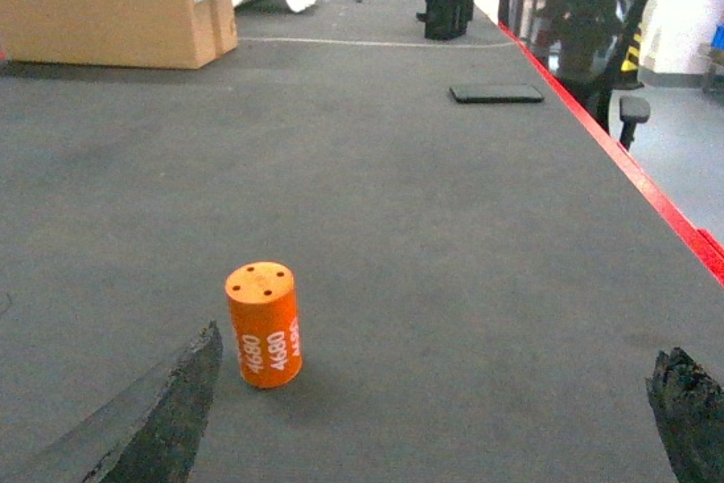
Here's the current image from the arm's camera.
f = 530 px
For my lab report, what is the width of the orange cap? Answer: 0.043 m.
Could you tell me how long the orange cap is in the real world? Answer: 0.090 m.
